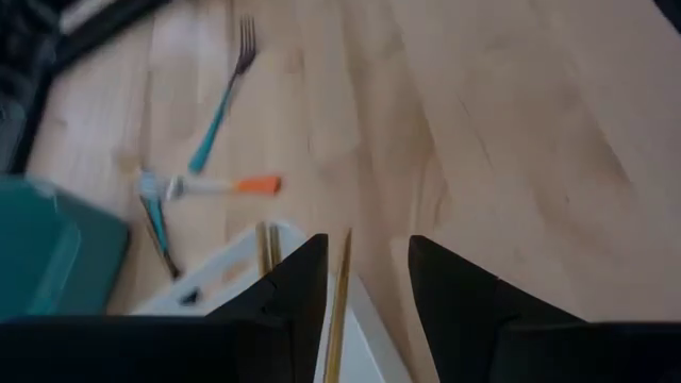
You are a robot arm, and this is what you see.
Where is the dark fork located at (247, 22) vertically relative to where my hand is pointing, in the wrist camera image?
4.2 inches up
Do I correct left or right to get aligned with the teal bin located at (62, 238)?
Left
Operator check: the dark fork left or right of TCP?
Left
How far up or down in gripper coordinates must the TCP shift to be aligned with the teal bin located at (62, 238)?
5.0 inches down
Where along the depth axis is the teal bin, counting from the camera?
15.5 inches
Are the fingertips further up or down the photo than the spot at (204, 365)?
Up
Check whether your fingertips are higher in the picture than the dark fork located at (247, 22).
No
